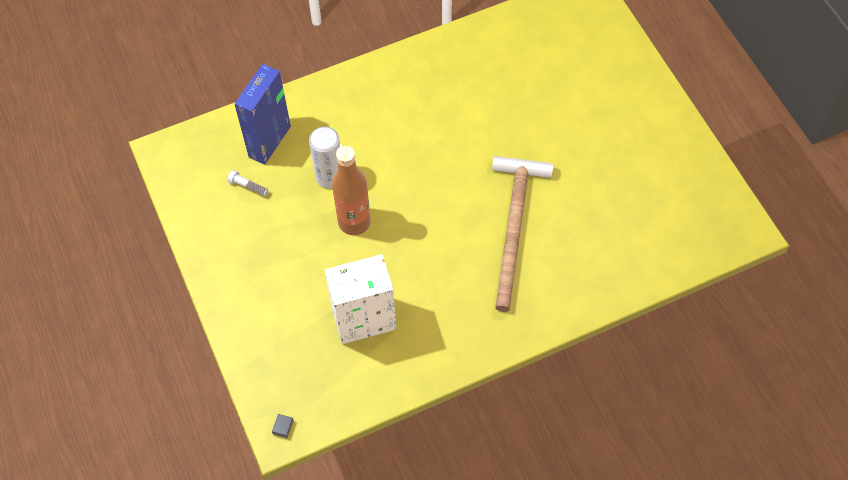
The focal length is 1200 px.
Depth estimate for the can @ (324, 154), please.
Options: 64 cm | 116 cm | 379 cm | 210 cm
210 cm
What distance is the block @ (282, 426) from the camera at?
Options: 105 cm | 198 cm
198 cm
Please compare the point at (515, 264) and the point at (585, 475) and say which is nearer to the camera.
Options: the point at (585, 475) | the point at (515, 264)
the point at (515, 264)
I want to know how far the box @ (361, 298) is from the camera.
Options: 56 cm | 104 cm | 356 cm | 192 cm
192 cm
